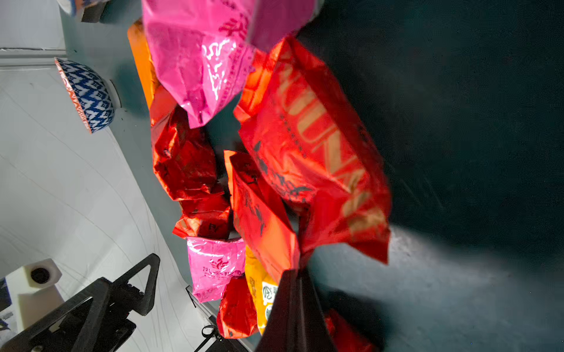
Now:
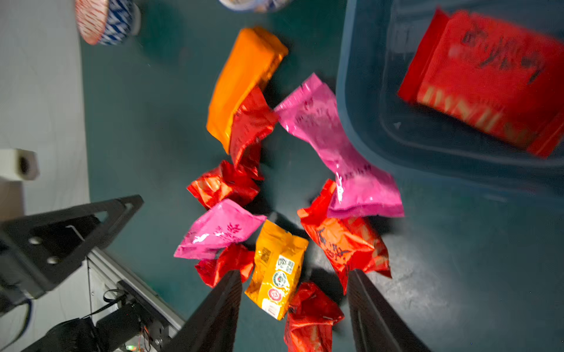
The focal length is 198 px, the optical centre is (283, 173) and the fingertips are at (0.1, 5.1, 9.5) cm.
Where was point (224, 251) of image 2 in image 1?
[224, 292]
